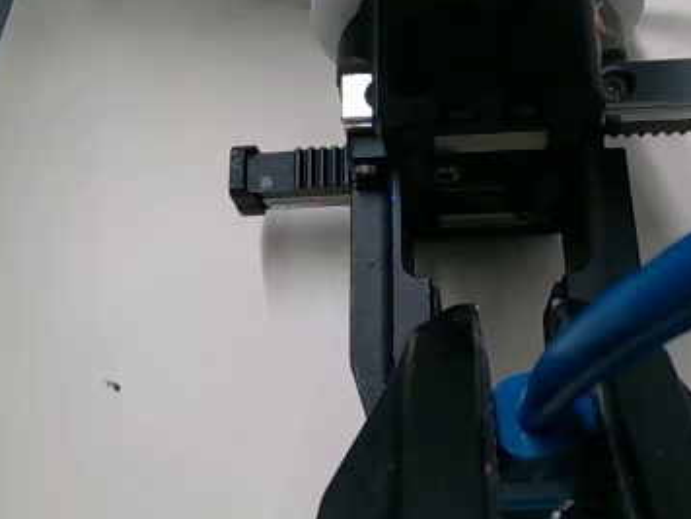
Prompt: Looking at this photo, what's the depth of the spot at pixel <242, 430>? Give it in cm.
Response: 15.7 centimetres

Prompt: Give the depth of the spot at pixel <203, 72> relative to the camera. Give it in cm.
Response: 21.8 centimetres

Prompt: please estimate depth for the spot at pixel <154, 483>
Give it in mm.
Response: 154 millimetres

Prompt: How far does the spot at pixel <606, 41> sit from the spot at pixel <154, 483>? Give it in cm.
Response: 12.2 centimetres

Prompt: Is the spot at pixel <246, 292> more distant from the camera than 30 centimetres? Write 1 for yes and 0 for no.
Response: 0

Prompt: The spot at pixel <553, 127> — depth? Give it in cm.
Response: 11.9 centimetres

